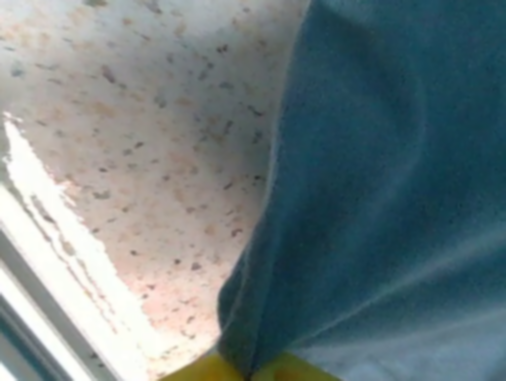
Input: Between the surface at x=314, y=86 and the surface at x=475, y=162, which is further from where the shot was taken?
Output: surface at x=475, y=162
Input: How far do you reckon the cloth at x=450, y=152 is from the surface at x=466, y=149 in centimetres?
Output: 0.6
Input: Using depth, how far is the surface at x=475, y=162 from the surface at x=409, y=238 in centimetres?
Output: 3.5
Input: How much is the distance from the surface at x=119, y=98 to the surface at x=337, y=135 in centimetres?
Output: 6.0
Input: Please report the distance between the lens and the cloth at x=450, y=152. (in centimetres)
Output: 15.3
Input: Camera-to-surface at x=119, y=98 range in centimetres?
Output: 13.1
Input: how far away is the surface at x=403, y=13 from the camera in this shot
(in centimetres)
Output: 13.7
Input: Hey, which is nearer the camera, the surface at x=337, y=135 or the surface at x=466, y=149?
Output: surface at x=337, y=135
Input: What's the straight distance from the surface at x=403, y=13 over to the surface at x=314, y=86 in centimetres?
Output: 3.5
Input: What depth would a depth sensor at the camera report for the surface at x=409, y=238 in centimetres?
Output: 14.8
